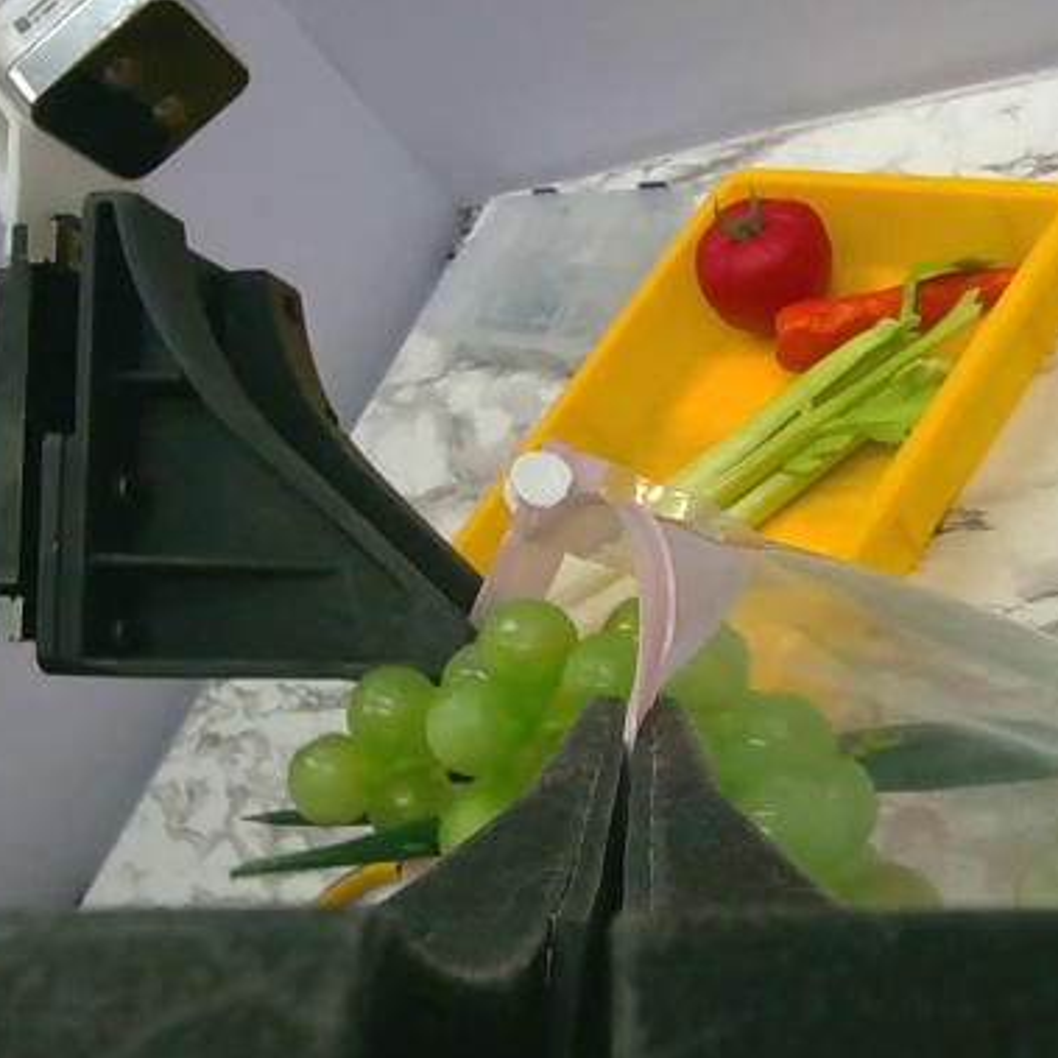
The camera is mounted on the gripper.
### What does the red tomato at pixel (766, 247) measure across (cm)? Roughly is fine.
7 centimeters

